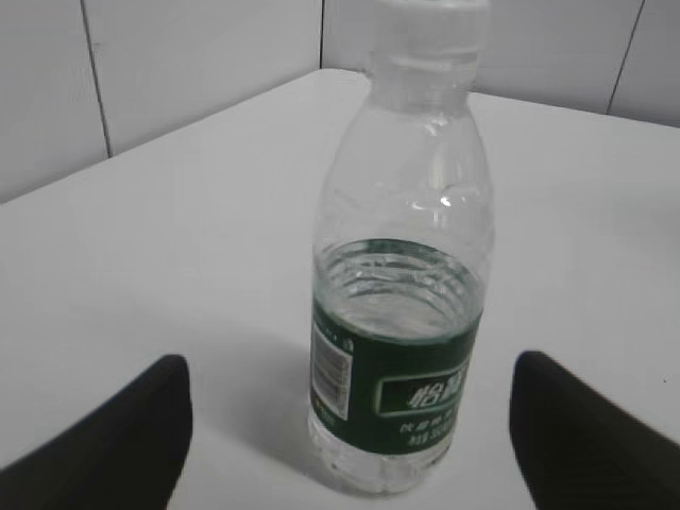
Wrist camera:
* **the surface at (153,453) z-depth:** 98 mm
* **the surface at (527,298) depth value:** 316 mm
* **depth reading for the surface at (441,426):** 185 mm
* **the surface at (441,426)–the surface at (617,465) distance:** 111 mm
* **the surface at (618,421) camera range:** 88 mm
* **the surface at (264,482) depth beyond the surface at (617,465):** 128 mm
